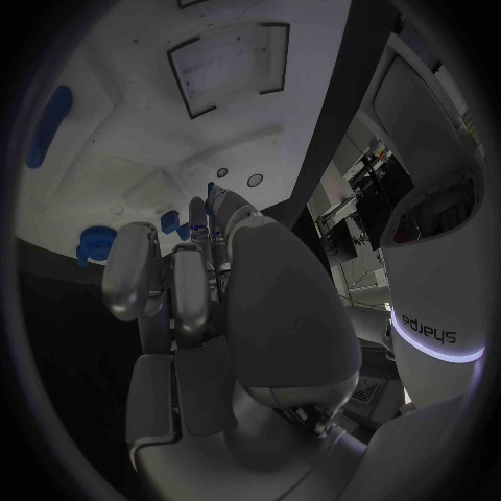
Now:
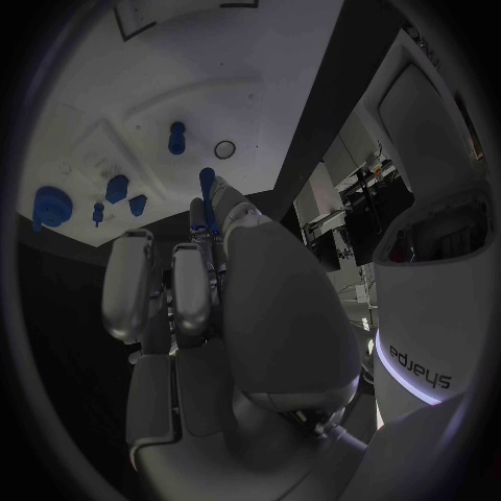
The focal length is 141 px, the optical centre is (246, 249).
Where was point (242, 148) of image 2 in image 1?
[268, 176]
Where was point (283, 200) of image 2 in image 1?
[298, 205]
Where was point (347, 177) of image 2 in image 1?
[353, 165]
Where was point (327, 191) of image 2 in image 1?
[336, 182]
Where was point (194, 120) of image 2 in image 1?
[235, 165]
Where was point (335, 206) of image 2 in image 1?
[345, 194]
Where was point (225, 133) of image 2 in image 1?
[256, 169]
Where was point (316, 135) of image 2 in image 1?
[322, 151]
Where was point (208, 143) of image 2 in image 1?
[243, 178]
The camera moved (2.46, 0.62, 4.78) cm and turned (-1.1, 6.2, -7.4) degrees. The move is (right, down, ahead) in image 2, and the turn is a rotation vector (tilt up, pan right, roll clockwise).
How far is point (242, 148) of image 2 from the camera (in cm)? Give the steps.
In image 1: (268, 176)
Lens distortion: too large to triangulate
Depth by eye ~ 13.9 cm
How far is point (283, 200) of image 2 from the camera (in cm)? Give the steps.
In image 1: (298, 205)
Lens distortion: too large to triangulate
Depth by eye ~ 31.5 cm
